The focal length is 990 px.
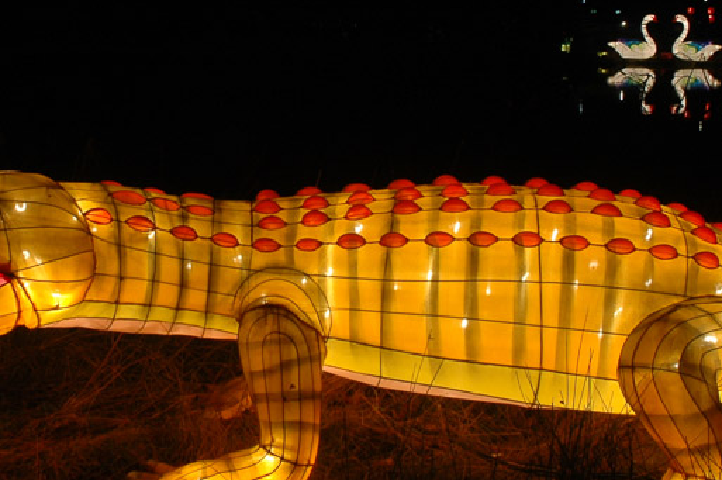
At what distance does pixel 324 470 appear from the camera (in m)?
3.15

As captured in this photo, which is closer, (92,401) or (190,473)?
(190,473)

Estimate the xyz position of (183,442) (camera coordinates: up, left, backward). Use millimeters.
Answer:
(-680, 599, -3356)

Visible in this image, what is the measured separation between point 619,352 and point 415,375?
55 cm

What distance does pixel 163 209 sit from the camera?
9.39ft

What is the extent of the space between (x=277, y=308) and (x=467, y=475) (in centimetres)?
90

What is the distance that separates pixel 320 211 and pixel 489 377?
2.16 ft

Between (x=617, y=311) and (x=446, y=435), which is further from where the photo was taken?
(x=446, y=435)

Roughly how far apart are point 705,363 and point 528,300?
461 millimetres

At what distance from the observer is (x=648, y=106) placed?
1557 centimetres

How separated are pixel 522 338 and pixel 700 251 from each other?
545 millimetres

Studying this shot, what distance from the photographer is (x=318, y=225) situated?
2852 millimetres

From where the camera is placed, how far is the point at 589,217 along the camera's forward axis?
2.81 m

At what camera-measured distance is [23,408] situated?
3631 mm

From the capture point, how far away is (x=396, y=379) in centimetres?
285

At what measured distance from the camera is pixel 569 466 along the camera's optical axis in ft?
9.29

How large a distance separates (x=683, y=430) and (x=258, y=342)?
1.11m

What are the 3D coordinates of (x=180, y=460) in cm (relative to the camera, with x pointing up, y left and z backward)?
(-72, 59, -326)

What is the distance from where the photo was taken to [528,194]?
289cm

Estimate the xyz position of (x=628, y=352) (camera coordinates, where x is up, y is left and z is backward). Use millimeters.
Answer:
(-291, -699, -2717)
